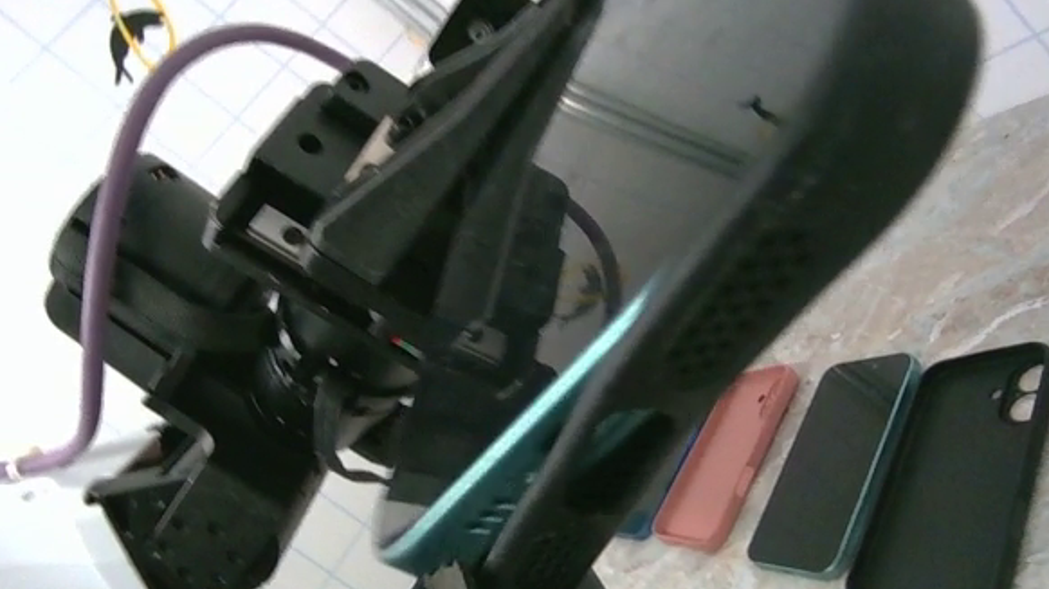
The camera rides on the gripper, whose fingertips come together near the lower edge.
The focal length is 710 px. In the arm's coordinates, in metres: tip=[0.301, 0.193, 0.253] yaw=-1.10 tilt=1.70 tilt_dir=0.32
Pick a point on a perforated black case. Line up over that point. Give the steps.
Perforated black case: pixel (811, 152)
Going straight down, the gripper lands: below the picture
Offset right in the picture ≈ 0.055 m
Offset up in the picture ≈ -0.042 m (measured in the arm's xy plane; from this camera angle, the point appears above the landing spot)
Picture right, in the arm's axes = (cos(yaw), sin(yaw)) = (cos(-1.10), sin(-1.10)) = (0.454, -0.891)
Picture up, in the arm's axes = (-sin(yaw), cos(yaw)) = (0.891, 0.454)
Move = offset right × picture right + offset up × picture up = 0.055 × (0.454, -0.891) + (-0.042) × (0.891, 0.454) = (-0.012, -0.068) m
Goal = tip + move = (0.301, 0.193) + (-0.012, -0.068) = (0.289, 0.125) m
Distance to move = √((-0.012)² + (-0.068)²) = 0.069 m
Lined up to begin with (within 0.02 m)? 0.069 ≥ 0.02, so no
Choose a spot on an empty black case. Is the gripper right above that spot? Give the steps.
Empty black case: pixel (965, 485)
Going straight down, the gripper lands: below the picture
Offset right in the picture ≈ 0.059 m
Offset up in the picture ≈ 0.225 m
Picture right, in the arm's axes = (cos(yaw), sin(yaw)) = (cos(-1.10), sin(-1.10)) = (0.454, -0.891)
Picture up, in the arm's axes = (-sin(yaw), cos(yaw)) = (0.891, 0.454)
Move = offset right × picture right + offset up × picture up = 0.059 × (0.454, -0.891) + 0.225 × (0.891, 0.454) = (0.227, 0.050) m
Goal = tip + move = (0.301, 0.193) + (0.227, 0.050) = (0.528, 0.243) m
Distance to move = √(0.227² + 0.050²) = 0.232 m
Lined up (within 0.02 m)? 0.232 ≥ 0.02, so no
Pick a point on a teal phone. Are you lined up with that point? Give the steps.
Teal phone: pixel (830, 467)
Going straight down, the gripper lands: below the picture
Offset right in the picture ≈ 0.020 m
Offset up in the picture ≈ 0.296 m
Picture right, in the arm's axes = (cos(yaw), sin(yaw)) = (cos(-1.10), sin(-1.10)) = (0.454, -0.891)
Picture up, in the arm's axes = (-sin(yaw), cos(yaw)) = (0.891, 0.454)
Move = offset right × picture right + offset up × picture up = 0.020 × (0.454, -0.891) + 0.296 × (0.891, 0.454) = (0.273, 0.117) m
Goal = tip + move = (0.301, 0.193) + (0.273, 0.117) = (0.574, 0.310) m
Distance to move = √(0.273² + 0.117²) = 0.297 m
Lined up (within 0.02 m)? 0.297 ≥ 0.02, so no
